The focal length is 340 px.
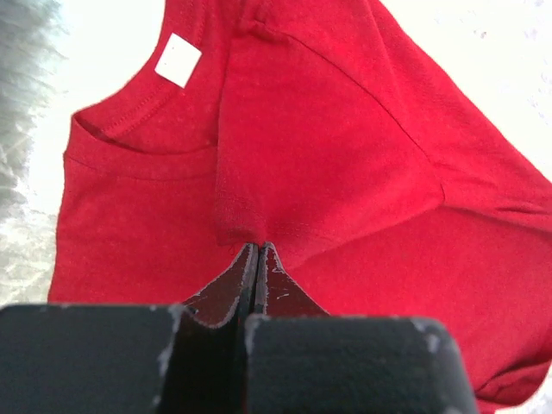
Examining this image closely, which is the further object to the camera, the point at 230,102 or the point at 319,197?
the point at 319,197

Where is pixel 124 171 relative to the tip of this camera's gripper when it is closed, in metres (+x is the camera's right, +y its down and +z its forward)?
(-0.095, -0.043, 0.077)

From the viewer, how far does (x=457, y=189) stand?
32.3 cm

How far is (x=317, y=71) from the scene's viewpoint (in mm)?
250

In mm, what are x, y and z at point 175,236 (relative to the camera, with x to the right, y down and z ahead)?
(-74, 21, 253)

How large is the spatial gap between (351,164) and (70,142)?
202mm

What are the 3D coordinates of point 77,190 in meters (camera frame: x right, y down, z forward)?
(-0.129, -0.012, 0.219)

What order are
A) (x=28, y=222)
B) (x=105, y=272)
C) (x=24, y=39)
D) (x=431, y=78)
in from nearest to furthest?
1. (x=24, y=39)
2. (x=28, y=222)
3. (x=105, y=272)
4. (x=431, y=78)

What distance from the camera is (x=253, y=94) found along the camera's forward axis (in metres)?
0.244

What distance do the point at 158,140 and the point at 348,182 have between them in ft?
0.484

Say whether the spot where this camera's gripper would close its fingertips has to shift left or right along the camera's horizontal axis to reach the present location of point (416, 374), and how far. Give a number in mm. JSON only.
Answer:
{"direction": "right", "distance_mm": 18}

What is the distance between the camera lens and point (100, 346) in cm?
3.1

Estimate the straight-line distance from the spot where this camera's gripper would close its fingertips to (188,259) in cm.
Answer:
12.9

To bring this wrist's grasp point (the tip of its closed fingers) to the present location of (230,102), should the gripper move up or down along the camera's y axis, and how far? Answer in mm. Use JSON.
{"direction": "up", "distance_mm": 94}

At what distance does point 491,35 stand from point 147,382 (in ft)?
1.288

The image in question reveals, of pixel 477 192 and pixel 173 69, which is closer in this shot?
pixel 173 69

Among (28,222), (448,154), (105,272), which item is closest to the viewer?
(28,222)

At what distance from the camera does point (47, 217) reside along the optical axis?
0.220 m

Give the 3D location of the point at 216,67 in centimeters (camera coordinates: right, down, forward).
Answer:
(-4.0, -9.8, 23.2)

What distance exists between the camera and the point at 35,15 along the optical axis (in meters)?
0.191

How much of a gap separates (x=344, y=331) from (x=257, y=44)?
241mm

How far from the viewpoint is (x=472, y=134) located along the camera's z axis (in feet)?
1.022

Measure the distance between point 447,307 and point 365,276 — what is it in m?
0.131

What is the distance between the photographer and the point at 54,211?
0.221 m

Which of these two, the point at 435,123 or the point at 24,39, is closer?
the point at 24,39

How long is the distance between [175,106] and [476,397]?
0.509 metres

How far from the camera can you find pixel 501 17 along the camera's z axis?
0.309 m
